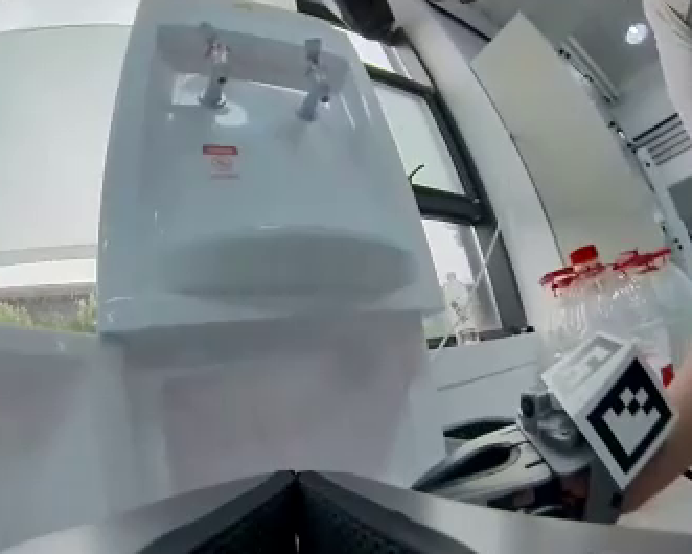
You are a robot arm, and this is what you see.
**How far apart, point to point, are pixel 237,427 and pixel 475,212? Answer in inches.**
Around 64.9 inches.

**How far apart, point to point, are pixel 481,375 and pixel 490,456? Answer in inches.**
Around 24.7 inches.

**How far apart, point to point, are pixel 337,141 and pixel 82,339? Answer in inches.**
Around 12.7 inches.

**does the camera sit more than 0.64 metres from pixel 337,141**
No.

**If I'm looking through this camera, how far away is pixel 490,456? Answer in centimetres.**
Around 22.5 centimetres.

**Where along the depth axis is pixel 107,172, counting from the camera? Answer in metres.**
Around 0.191 metres.

